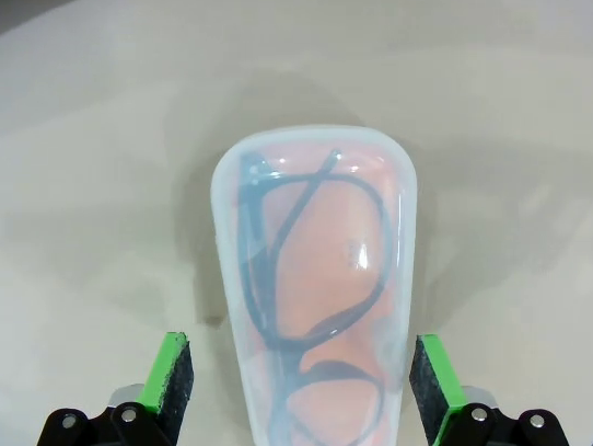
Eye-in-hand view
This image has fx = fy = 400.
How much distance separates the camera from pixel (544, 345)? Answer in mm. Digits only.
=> 160
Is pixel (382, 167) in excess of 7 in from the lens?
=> No.
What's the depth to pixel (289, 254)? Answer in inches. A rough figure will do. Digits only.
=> 5
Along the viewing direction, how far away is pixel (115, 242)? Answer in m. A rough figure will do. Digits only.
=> 0.15
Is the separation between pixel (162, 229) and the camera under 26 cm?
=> Yes.
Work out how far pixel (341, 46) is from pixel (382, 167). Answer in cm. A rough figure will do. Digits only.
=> 4
